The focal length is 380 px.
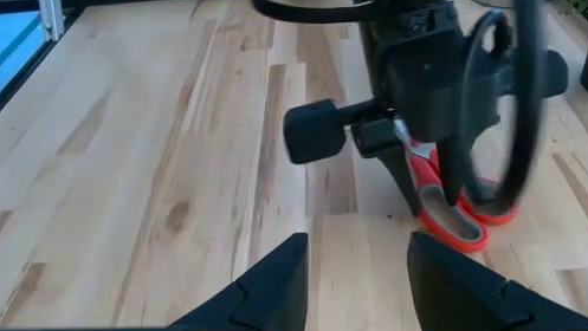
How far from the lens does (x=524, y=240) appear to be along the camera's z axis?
27.0cm

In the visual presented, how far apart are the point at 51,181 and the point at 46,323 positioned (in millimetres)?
149

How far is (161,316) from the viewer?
27.1 centimetres

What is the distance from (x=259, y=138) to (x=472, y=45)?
222 millimetres

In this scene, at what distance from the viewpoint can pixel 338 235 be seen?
0.296 metres

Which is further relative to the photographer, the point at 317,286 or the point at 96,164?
the point at 96,164

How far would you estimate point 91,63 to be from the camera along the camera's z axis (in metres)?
0.522

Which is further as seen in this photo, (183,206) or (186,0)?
(186,0)

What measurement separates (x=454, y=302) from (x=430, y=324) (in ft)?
0.052

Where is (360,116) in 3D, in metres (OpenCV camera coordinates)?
(0.046, -0.033, 0.260)

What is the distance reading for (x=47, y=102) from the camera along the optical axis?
47.3 cm

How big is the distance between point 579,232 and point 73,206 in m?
0.419

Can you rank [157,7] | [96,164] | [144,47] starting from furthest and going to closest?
[157,7], [144,47], [96,164]

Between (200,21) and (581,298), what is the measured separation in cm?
55.3

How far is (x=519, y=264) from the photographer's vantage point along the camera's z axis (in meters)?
0.258

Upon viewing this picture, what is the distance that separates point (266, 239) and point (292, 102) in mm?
173

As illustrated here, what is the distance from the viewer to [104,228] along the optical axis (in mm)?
333

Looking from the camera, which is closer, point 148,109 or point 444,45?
point 444,45

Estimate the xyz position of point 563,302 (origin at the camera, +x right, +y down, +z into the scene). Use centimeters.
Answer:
(18.1, 9.1, 23.6)

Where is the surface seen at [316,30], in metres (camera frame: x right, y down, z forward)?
(0.032, -0.180, 0.518)

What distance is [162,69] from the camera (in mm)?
495

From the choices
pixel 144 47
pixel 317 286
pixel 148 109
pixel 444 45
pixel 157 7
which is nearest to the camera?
pixel 444 45

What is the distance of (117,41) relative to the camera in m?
0.555
